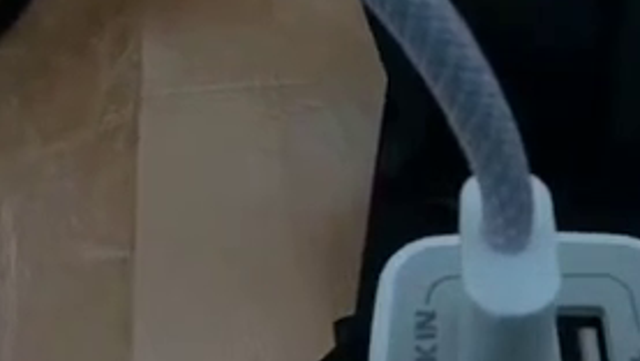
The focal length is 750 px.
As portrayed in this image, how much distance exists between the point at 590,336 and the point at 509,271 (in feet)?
0.049

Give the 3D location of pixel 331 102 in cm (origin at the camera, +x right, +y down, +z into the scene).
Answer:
(0.5, -2.6, 25.7)

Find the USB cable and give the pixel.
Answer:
[407,5]

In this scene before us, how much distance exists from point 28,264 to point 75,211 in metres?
0.019

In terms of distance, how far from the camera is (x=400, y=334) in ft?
0.246

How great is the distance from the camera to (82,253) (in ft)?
0.657

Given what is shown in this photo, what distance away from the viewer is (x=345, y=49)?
0.282 meters

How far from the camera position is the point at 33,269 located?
0.198 meters

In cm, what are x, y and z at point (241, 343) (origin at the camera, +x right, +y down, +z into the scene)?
(-1.7, 3.7, 17.2)

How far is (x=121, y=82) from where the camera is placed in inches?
11.00

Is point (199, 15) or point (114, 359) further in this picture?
point (199, 15)

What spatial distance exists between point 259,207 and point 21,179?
0.075 m

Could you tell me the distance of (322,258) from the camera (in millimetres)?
189

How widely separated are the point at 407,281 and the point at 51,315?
0.427ft

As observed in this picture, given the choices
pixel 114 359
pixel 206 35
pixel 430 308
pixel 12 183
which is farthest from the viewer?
pixel 206 35

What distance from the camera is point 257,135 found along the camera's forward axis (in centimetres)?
24.7

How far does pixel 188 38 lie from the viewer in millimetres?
298
